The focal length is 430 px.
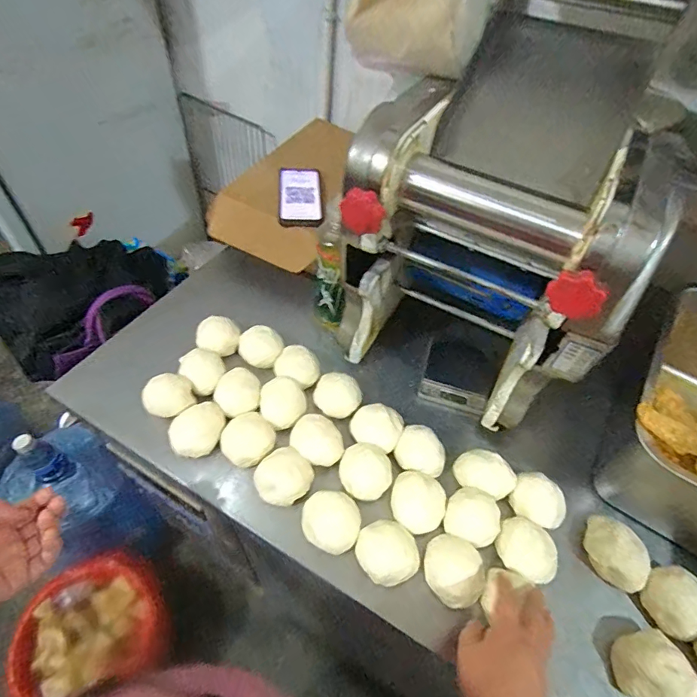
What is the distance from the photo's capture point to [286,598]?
3.692 feet

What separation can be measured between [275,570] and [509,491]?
2.745ft

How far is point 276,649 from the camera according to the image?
108.5 cm

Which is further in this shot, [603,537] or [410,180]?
[603,537]

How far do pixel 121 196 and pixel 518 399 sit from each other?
1530 mm

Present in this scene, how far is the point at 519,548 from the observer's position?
1.636 ft

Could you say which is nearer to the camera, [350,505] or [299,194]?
[350,505]

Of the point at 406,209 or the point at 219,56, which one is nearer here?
the point at 406,209

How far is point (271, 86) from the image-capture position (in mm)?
1093

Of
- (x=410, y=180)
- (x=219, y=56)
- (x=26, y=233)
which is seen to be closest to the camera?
(x=410, y=180)

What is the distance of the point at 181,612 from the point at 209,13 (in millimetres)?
1474

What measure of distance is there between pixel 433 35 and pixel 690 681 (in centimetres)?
71.6

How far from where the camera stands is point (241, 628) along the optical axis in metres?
1.111

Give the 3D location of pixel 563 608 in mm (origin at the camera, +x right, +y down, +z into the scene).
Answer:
(259, 314, 521)

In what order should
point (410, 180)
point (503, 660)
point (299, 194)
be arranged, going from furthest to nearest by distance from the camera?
point (299, 194) → point (410, 180) → point (503, 660)

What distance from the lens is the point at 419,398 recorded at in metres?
0.652

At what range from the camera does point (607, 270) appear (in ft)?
1.228

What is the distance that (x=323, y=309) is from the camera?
712 millimetres

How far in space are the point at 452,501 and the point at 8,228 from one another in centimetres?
183.0

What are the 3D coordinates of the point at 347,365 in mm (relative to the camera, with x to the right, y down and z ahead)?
(-2, 27, 691)

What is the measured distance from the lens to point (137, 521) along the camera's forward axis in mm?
1073

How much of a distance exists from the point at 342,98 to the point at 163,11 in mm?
505

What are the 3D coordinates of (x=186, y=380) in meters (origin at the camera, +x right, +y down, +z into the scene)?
(-0.231, 0.046, 0.615)
